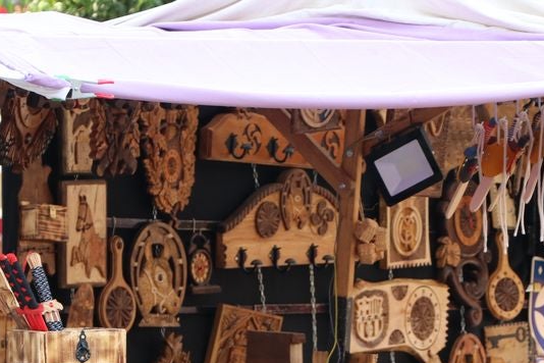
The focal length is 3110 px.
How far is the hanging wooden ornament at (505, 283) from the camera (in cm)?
1503.4
